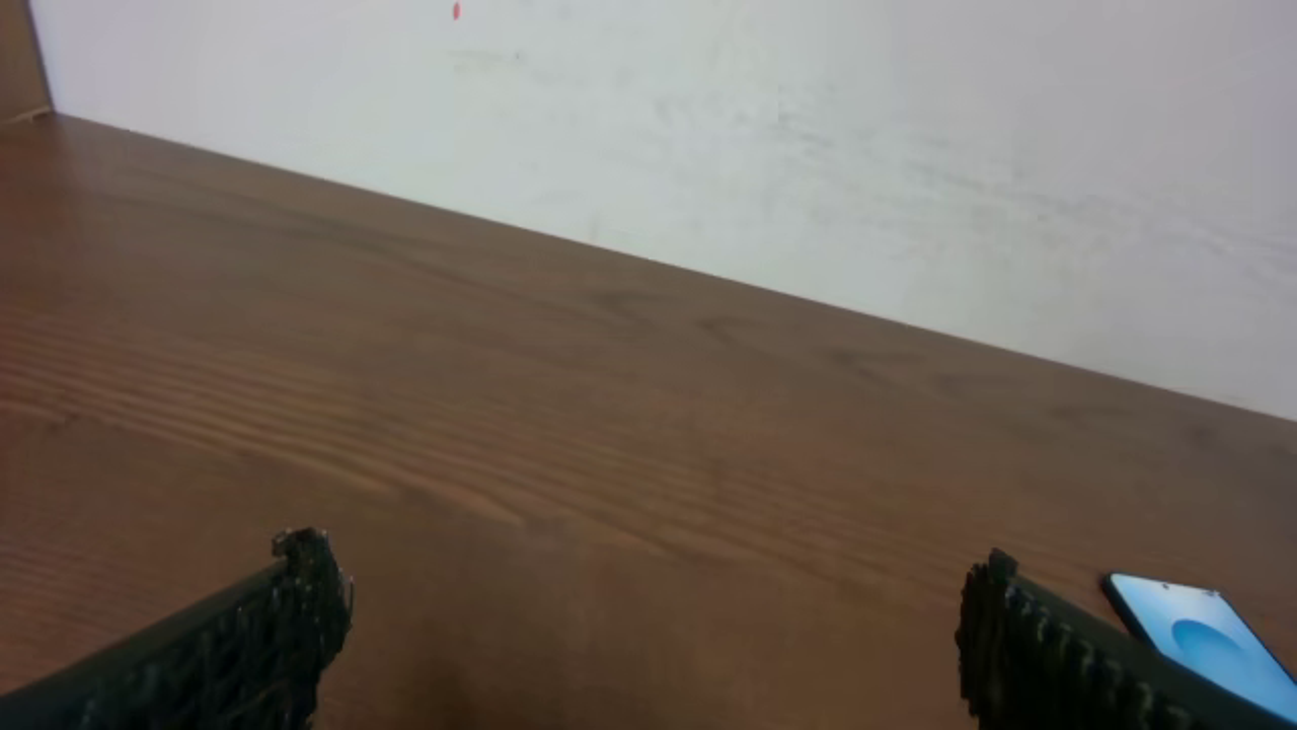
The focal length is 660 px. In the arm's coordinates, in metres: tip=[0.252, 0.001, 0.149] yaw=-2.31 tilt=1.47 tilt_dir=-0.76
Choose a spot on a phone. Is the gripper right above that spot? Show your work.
Phone: pixel (1178, 617)
Spot straight below the gripper: below the image
Offset right in the image ≈ 0.332 m
Offset up in the image ≈ 0.170 m
Image right, in the arm's axes = (cos(yaw), sin(yaw)) = (cos(-2.31), sin(-2.31)) = (-0.674, -0.739)
Image up, in the arm's axes = (-sin(yaw), cos(yaw)) = (0.739, -0.674)
Move = offset right · image right + offset up · image up = 0.332 · (-0.674, -0.739) + 0.170 · (0.739, -0.674) = (-0.098, -0.360) m
Goal = tip + move = (0.252, 0.001) + (-0.098, -0.360) = (0.154, -0.359) m
Distance to move = √((-0.098)² + (-0.360)²) = 0.373 m
Lined up (within 0.02 m)? 0.373 ≥ 0.02, so no
